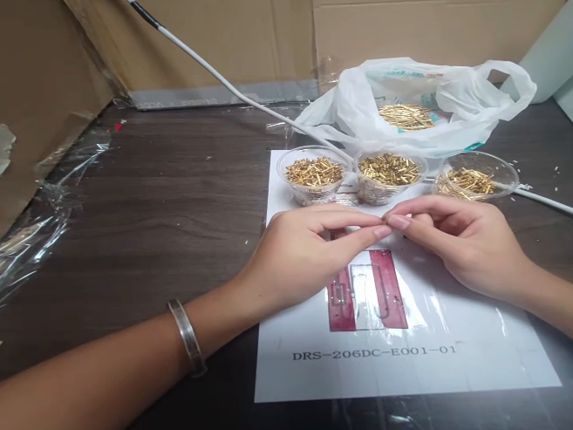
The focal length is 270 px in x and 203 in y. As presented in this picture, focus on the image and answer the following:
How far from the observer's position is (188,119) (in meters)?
0.369

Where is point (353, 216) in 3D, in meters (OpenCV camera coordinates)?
(0.051, 0.001, 0.201)

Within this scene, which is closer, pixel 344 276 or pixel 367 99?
pixel 344 276

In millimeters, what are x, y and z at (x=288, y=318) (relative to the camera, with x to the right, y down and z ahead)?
(4, 105, 229)

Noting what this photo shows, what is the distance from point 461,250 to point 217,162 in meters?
0.272

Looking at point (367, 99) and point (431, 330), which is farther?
point (367, 99)

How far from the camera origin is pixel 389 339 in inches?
8.40

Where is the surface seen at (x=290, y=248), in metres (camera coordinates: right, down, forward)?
(0.004, 0.028, 0.186)

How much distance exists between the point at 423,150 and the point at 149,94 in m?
0.358

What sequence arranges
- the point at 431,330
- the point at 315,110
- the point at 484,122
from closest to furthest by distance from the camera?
the point at 431,330, the point at 484,122, the point at 315,110

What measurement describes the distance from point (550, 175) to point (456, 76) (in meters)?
0.190

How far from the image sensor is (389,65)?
28.9 cm

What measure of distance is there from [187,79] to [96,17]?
0.346ft

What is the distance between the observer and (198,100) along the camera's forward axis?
0.368 m

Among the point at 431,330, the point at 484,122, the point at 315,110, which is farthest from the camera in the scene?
the point at 315,110

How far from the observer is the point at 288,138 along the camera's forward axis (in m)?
0.336

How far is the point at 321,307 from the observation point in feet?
0.753

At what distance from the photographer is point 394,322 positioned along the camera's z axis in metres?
0.218

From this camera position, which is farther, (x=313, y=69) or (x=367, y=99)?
(x=313, y=69)

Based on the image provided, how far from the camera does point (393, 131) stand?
9.89 inches

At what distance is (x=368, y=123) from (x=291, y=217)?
0.518 feet

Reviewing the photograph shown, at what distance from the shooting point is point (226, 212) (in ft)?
0.942

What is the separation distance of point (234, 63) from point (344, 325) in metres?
0.400
